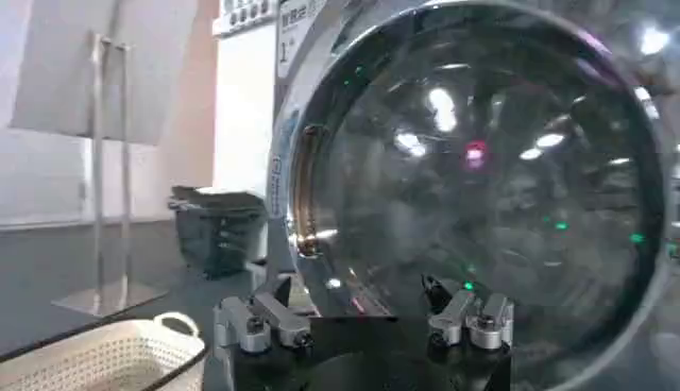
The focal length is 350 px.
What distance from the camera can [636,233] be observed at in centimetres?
29.7

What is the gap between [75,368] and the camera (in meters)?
0.72

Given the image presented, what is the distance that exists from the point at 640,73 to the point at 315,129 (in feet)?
1.18

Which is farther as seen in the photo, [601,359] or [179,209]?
[179,209]

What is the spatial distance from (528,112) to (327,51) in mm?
256

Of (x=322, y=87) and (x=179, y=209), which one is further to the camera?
(x=179, y=209)

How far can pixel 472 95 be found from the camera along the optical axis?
396 mm

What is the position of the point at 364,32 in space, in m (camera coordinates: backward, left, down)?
(-0.418, -0.025, -0.203)

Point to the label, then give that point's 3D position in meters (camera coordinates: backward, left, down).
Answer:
(276, 187), at (-0.540, 0.103, -0.023)

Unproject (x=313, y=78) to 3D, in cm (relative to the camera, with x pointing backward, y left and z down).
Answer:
(-47.5, 4.1, -16.8)

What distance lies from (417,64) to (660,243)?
297 millimetres

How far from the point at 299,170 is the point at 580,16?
0.37m

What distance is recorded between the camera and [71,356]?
71.6 cm

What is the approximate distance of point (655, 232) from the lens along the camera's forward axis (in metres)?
0.28

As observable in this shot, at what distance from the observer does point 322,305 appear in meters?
0.52

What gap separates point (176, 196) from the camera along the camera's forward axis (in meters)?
1.70

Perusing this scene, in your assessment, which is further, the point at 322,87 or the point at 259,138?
the point at 259,138

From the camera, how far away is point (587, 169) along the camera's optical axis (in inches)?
13.04
